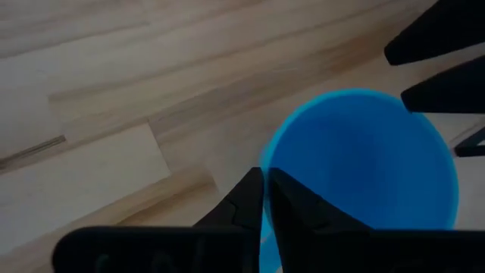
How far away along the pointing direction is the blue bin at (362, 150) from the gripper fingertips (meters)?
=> About 0.043 meters.
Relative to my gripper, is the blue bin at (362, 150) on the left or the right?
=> Right.
